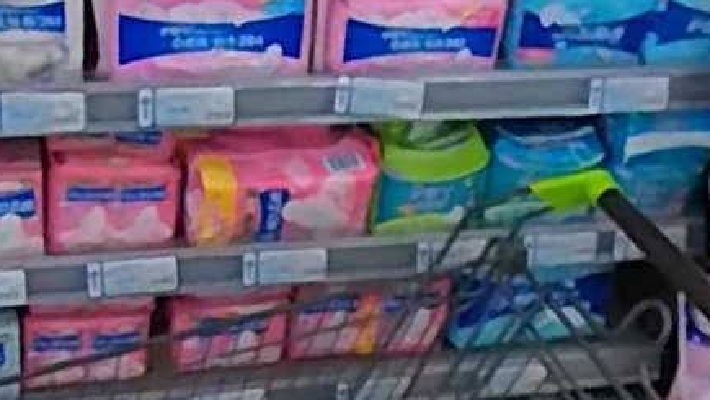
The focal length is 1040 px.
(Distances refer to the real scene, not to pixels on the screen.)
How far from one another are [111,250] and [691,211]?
68.7 cm

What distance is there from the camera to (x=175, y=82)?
992 millimetres

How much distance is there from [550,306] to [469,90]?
375mm

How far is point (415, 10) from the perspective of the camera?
3.425 ft

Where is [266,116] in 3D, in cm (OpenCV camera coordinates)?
(-8.9, -8.4, 103.9)

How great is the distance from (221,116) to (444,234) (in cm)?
29.6

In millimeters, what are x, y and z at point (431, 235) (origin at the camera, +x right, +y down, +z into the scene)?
(83, 39, 1171)

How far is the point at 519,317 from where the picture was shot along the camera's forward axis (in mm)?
1296

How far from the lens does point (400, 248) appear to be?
3.851 ft

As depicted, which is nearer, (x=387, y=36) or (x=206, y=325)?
(x=387, y=36)

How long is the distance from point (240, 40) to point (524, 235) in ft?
1.399

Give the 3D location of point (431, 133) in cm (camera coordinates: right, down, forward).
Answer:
(8.4, -7.5, 117.3)

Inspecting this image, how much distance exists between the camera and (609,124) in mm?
1202

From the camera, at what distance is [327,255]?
1152mm

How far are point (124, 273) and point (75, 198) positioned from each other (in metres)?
0.096

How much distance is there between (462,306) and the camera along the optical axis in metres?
1.219

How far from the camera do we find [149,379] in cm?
117.7

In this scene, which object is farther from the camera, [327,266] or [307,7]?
[327,266]

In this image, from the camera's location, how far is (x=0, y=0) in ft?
3.020

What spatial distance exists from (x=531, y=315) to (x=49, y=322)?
588 mm
